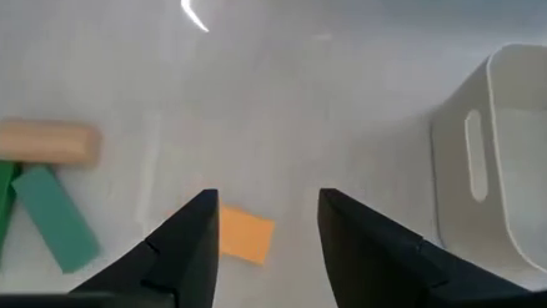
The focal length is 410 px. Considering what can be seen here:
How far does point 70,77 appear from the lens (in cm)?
29.2

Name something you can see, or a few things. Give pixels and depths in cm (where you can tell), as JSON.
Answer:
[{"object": "clear plastic bin", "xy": [480, 157]}, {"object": "orange block", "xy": [245, 233], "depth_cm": 26.8}]

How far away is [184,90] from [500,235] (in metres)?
0.222

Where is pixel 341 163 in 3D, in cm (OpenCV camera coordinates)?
(4.9, 0.7, 30.3)

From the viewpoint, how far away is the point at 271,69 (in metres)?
0.317

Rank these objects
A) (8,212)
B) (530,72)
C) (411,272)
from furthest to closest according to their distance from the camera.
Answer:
(530,72) → (8,212) → (411,272)

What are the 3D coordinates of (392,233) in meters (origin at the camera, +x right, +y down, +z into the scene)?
(0.023, 0.015, 0.082)

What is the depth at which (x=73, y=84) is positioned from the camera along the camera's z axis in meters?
0.291

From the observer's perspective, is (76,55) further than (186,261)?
Yes

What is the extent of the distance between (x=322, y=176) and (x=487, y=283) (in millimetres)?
234

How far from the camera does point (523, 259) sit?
221mm

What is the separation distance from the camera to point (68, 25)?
0.993 ft

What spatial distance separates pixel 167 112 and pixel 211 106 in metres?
0.033

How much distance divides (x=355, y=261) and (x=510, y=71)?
0.256 m

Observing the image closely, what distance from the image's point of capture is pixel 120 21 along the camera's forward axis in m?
0.310

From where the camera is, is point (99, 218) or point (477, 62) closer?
point (99, 218)

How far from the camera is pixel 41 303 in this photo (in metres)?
0.035

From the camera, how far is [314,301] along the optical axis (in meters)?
0.273
